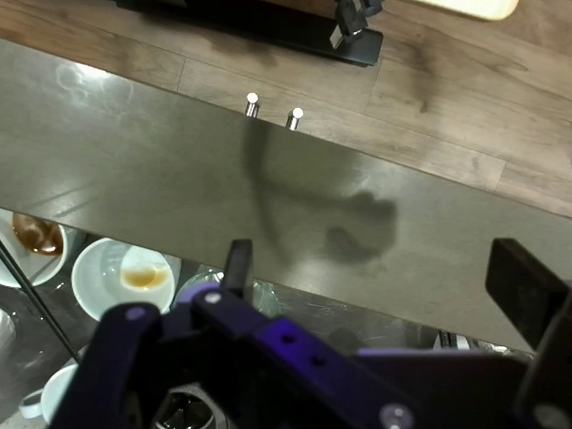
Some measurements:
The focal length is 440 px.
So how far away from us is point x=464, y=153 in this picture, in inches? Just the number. 45
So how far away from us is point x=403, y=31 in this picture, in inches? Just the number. 43
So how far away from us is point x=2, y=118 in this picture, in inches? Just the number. 10
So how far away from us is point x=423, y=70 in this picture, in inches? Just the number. 43
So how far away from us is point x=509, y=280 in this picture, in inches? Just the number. 6
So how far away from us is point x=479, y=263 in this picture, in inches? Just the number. 11
